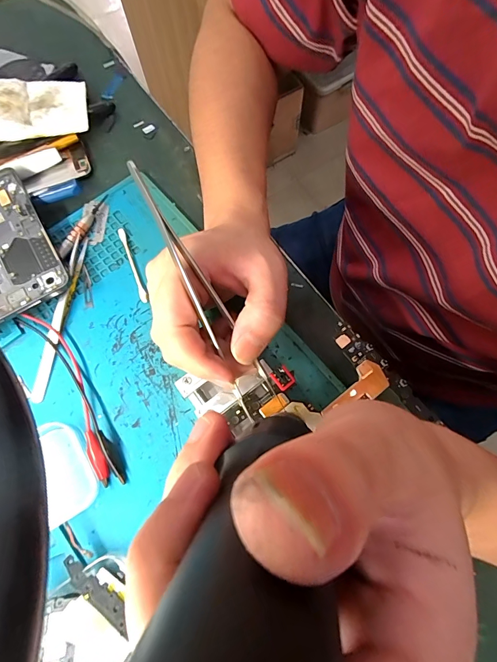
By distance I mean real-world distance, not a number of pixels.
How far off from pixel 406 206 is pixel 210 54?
205 millimetres

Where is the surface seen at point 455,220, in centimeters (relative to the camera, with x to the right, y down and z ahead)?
(15.1, -8.0, 25.0)

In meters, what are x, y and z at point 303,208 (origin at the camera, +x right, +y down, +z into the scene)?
(0.197, -0.435, 1.228)

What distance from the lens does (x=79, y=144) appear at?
12.71 inches

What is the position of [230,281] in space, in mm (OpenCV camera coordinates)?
(-10, -29, 200)

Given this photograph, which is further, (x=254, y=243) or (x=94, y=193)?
(x=94, y=193)

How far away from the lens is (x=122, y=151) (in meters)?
0.329

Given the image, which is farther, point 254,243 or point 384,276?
point 384,276

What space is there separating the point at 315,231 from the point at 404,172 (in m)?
0.286

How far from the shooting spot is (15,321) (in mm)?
272

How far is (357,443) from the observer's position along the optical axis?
7.4cm

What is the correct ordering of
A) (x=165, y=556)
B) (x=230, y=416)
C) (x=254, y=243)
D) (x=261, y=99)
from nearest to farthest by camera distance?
1. (x=165, y=556)
2. (x=254, y=243)
3. (x=230, y=416)
4. (x=261, y=99)

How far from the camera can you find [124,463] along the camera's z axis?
0.804 feet

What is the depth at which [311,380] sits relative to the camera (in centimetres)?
25.9

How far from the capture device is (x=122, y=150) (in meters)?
0.329

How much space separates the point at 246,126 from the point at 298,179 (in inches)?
40.69

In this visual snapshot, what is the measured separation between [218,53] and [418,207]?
206 mm

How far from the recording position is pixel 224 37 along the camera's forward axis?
285mm

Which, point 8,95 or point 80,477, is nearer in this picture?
point 80,477

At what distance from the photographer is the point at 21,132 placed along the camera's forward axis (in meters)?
0.307

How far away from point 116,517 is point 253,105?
0.326 metres

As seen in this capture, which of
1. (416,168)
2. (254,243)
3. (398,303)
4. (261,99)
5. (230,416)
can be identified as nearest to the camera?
(254,243)

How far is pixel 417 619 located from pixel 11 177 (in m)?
0.376
